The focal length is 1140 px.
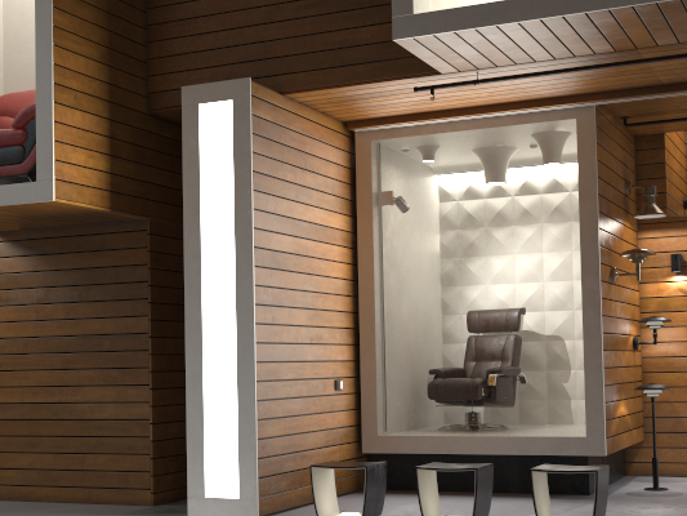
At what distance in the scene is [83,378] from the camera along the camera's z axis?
29.8ft

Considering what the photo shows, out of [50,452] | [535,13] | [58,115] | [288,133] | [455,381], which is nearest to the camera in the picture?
[535,13]

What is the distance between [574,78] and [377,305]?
2.52m

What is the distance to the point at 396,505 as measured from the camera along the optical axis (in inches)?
334

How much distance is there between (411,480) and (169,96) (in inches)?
145

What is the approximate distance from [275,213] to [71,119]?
62.1 inches

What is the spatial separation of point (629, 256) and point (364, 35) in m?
2.76

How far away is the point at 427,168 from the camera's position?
426 inches

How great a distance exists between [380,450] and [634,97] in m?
3.43

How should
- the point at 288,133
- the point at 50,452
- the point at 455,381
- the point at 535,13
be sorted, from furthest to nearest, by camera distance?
the point at 455,381
the point at 50,452
the point at 288,133
the point at 535,13

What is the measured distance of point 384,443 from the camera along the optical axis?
932 cm

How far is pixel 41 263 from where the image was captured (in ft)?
30.6

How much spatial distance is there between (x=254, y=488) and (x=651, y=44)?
3.95 m

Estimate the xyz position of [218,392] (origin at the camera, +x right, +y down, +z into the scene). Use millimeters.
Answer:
(-879, 949, 7998)

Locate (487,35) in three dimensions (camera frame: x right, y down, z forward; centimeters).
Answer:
(89, -137, 711)

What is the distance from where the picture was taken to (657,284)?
10210mm

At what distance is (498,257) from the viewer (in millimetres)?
10799

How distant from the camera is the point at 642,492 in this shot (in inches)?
352

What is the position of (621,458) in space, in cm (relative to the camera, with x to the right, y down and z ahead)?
(247, 178, 1004)

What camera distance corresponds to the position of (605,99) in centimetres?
864

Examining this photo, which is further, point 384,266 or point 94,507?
point 384,266

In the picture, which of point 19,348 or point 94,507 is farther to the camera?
point 19,348

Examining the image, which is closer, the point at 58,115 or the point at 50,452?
the point at 58,115
